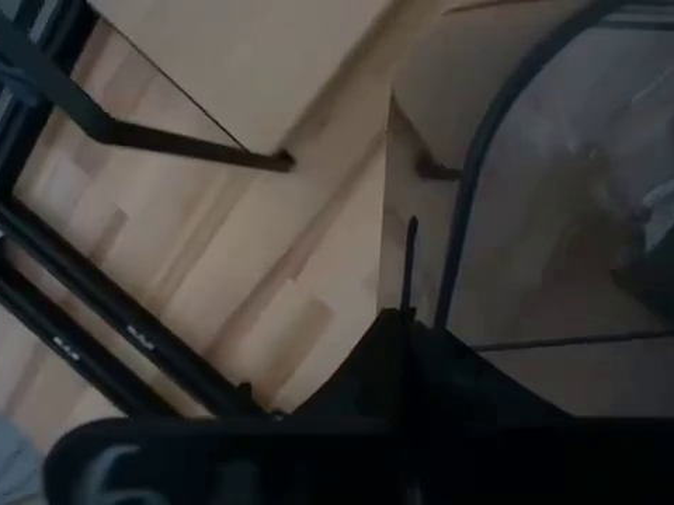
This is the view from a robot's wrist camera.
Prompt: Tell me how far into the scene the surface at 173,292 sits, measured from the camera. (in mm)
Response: 373 millimetres

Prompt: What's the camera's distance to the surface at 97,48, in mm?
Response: 367 millimetres

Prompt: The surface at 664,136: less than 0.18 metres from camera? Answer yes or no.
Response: no

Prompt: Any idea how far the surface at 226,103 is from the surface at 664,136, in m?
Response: 0.256 metres

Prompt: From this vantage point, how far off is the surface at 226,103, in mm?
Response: 296 millimetres

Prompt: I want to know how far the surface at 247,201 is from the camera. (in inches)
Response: 13.7 inches

